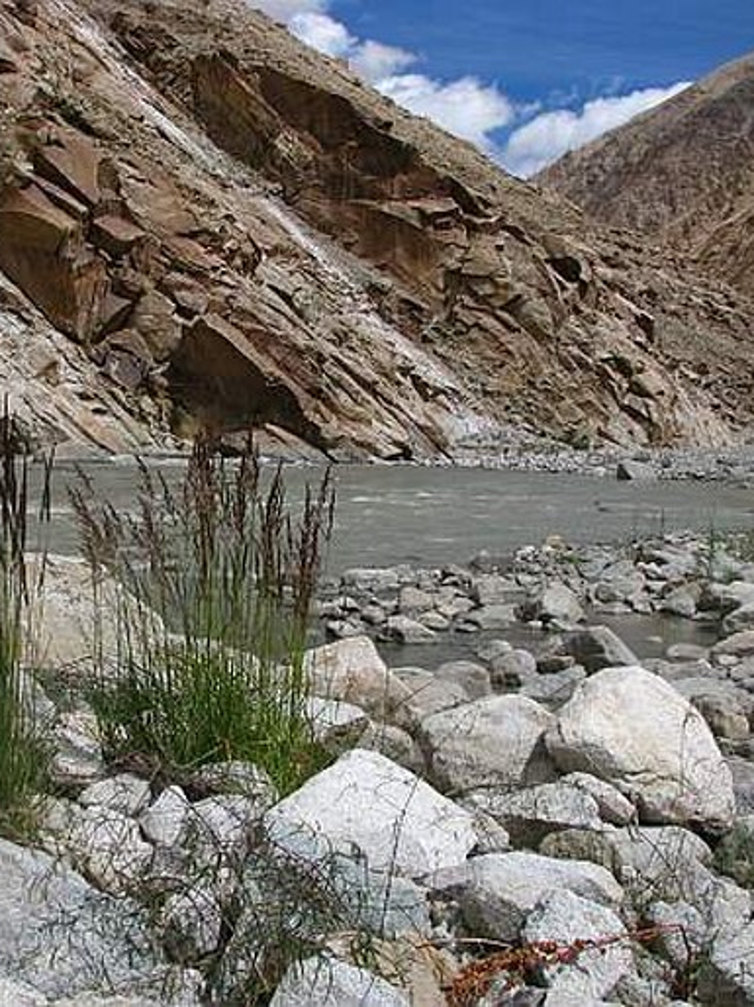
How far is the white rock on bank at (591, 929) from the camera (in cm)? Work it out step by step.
Opposite edges: (575, 894), (575, 1002)
Physical span ~ 22.8 cm
Span in pixels = 1002 - 894 = 108 px
Focal length ~ 1230 px
Depth = focal length * physical span / span in pixels = 1230 * 22.8 / 108 = 259.7 cm
